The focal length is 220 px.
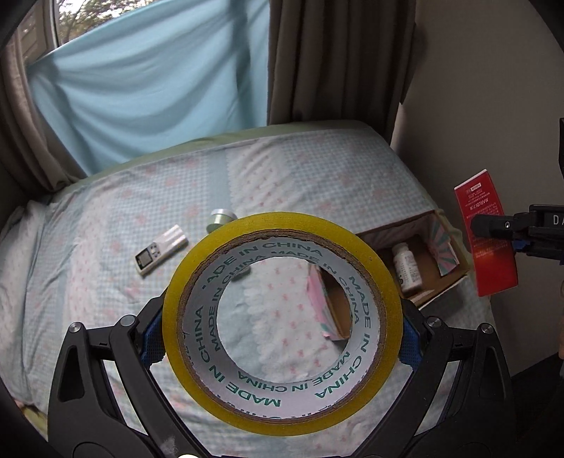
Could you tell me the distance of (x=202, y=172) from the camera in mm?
642

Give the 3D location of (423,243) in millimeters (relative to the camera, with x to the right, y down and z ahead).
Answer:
(357, 73, 461)

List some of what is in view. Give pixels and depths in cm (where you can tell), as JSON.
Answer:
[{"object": "checked bedspread", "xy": [106, 317]}, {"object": "small round tin", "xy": [221, 219]}, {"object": "white remote", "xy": [160, 252], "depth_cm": 46.5}]

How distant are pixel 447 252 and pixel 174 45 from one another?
44.69 inches

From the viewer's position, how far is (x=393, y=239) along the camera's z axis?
0.442 meters

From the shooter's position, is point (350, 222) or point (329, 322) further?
point (350, 222)

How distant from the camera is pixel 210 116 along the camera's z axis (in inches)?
35.81

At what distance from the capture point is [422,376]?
41mm

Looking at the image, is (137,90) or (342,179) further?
(137,90)

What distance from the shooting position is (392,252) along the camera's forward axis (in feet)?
1.499

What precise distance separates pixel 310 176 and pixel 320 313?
38.0cm

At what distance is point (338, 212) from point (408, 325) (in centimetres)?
48.2

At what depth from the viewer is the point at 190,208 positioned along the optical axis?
0.559 metres

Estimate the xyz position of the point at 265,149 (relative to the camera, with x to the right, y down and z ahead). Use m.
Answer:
(-0.054, -0.215, 0.689)

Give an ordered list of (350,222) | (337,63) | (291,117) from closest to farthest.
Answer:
1. (350,222)
2. (337,63)
3. (291,117)

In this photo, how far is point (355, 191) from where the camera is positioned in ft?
1.900

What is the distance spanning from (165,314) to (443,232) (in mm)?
517

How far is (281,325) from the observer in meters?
0.389
